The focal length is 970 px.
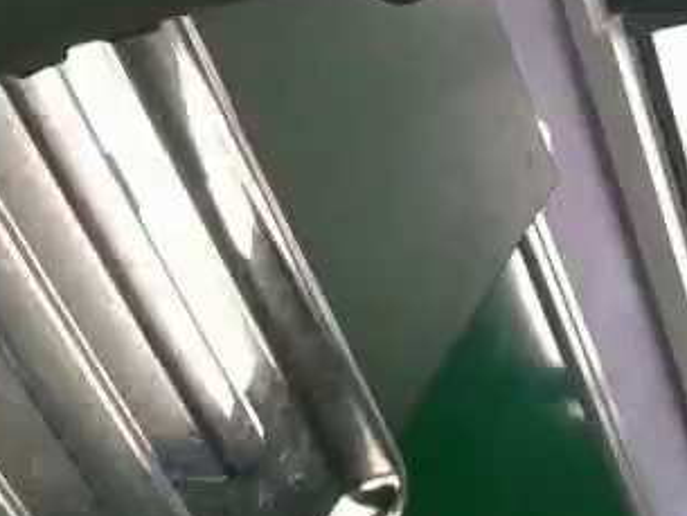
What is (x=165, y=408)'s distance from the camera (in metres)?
0.34

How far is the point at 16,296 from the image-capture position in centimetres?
30.5

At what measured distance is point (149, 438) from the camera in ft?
1.09

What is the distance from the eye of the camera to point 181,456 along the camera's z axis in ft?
1.12

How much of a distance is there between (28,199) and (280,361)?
109 mm

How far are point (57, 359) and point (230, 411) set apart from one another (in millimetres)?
68

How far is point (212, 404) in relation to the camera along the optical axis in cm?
35.2

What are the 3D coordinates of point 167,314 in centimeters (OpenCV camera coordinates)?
(-5.6, 1.8, 34.1)

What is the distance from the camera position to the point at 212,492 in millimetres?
349

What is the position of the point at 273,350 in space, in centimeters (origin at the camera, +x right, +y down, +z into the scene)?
(-2.4, 3.3, 36.9)

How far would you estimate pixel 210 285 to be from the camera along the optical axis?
0.35 metres

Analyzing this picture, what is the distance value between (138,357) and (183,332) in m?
0.02

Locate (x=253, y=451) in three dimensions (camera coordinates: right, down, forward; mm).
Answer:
(-30, 68, 363)

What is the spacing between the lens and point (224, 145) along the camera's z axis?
13.83 inches

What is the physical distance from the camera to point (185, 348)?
34.6cm
